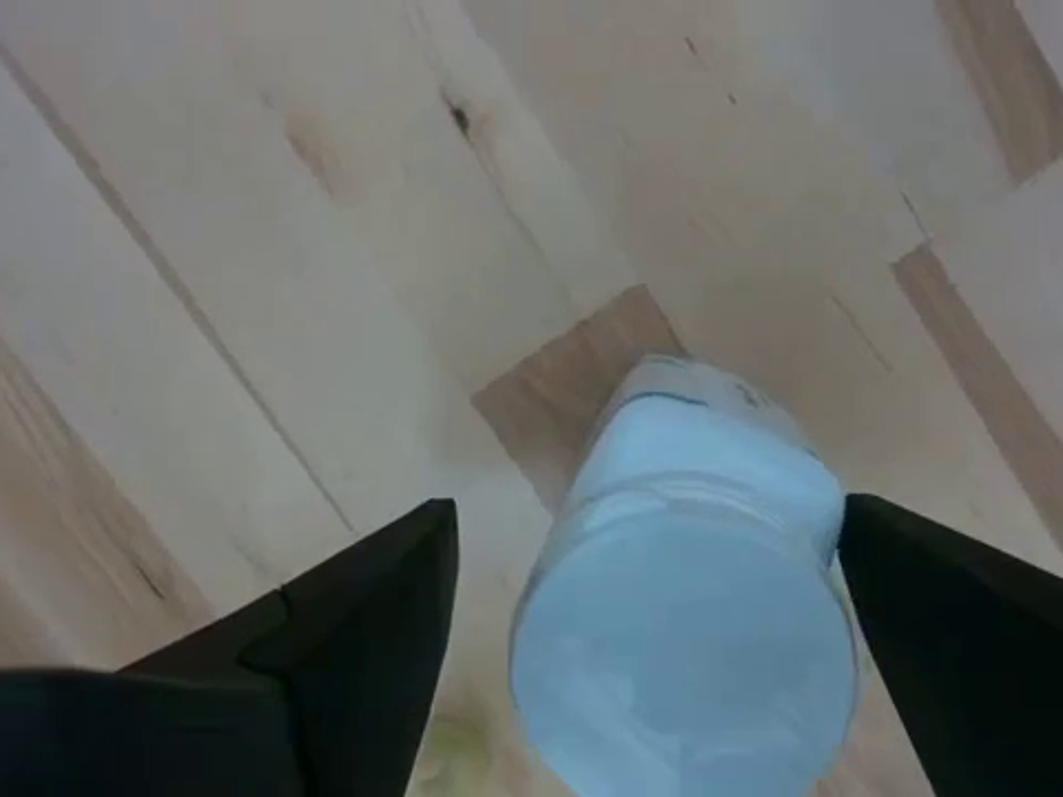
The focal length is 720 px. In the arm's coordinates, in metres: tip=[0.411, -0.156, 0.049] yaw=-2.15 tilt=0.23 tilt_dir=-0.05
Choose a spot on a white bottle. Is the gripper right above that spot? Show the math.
White bottle: at (687, 651)
Going straight down, the gripper lands at: (648, 531)
Error right in the image ≈ 0.005 m
Error up in the image ≈ -0.004 m
Image right, in the arm's axes = (cos(yaw), sin(yaw)) = (cos(-2.15), sin(-2.15)) = (-0.547, -0.837)
Image up, in the arm's axes = (-sin(yaw), cos(yaw)) = (0.837, -0.547)
Move = error right × image right + error up × image up = 0.005 × (-0.547, -0.837) + (-0.004) × (0.837, -0.547) = (-0.006, -0.002) m
New position = tip + move = (0.411, -0.156) + (-0.006, -0.002) = (0.405, -0.158) m
Distance to move = √((-0.006)² + (-0.002)²) = 0.006 m
Lined up (within 0.02 m)? 0.006 < 0.02, so yes
